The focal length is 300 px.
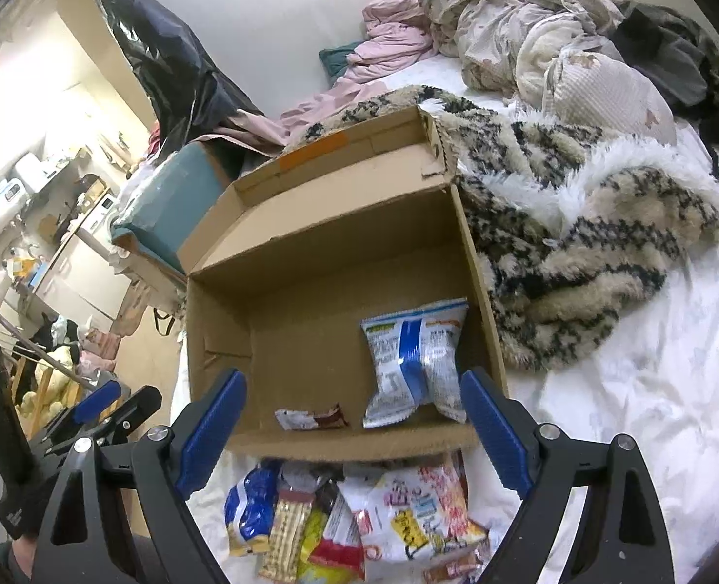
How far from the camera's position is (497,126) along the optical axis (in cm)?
30.4

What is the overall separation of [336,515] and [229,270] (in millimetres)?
259

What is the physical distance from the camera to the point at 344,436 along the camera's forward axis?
256 millimetres

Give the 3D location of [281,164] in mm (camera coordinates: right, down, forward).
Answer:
(-108, -177, 383)

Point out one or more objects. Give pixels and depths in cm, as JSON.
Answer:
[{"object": "small brown-and-white bar", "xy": [312, 417], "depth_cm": 29.2}, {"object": "open cardboard box", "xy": [317, 307], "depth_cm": 34.2}, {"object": "furry patterned blanket", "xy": [585, 239], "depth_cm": 19.3}, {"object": "blue-and-white snack bag", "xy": [414, 356], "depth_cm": 23.6}]

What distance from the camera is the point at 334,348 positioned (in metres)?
0.319

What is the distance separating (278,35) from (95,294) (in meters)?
2.397

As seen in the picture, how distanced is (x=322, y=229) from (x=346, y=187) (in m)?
0.064

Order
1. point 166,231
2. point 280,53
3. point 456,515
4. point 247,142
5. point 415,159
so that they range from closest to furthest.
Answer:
point 456,515 → point 415,159 → point 166,231 → point 247,142 → point 280,53

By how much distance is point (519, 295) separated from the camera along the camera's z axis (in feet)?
0.758

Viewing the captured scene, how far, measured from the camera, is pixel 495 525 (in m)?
0.175

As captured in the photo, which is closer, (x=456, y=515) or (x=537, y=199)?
(x=456, y=515)

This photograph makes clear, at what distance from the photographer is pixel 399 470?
0.697 ft

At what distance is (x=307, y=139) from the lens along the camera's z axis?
0.425m

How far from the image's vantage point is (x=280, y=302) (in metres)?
0.363

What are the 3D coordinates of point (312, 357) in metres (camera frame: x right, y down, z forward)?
(-0.052, 0.072, 0.327)

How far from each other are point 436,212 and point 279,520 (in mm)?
304

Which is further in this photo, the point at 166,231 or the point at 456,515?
the point at 166,231
